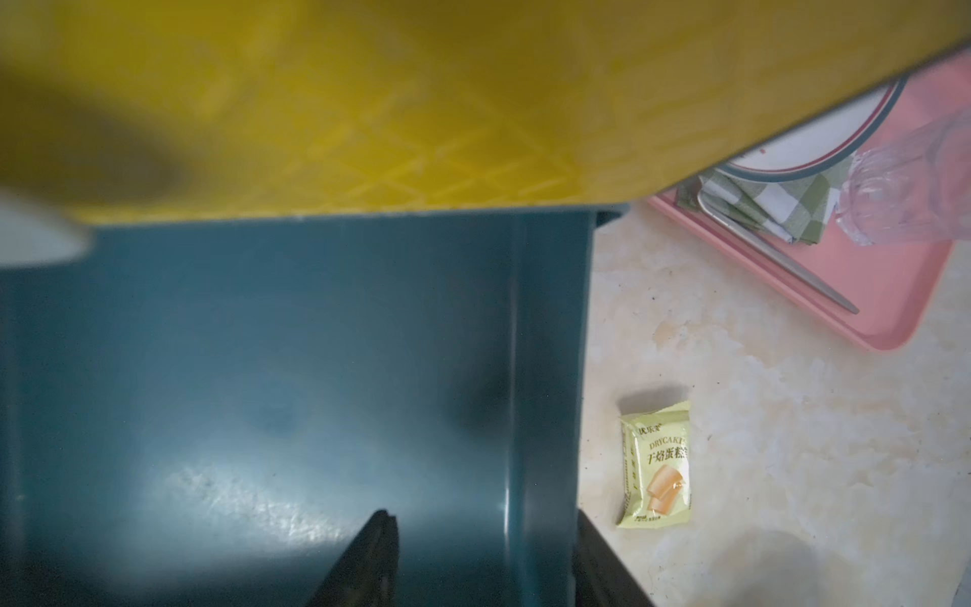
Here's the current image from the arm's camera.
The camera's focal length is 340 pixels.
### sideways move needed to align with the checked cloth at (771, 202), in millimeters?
right: 183 mm

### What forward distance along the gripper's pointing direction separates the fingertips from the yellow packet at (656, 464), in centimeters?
10.1 cm

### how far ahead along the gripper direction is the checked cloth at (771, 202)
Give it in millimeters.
167 mm

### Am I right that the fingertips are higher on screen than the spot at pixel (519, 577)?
yes

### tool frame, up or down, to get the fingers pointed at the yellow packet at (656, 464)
down

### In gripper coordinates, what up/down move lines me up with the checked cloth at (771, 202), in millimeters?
up: 51 mm

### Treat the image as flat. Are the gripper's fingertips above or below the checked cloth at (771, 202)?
below

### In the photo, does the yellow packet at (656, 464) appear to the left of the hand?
no

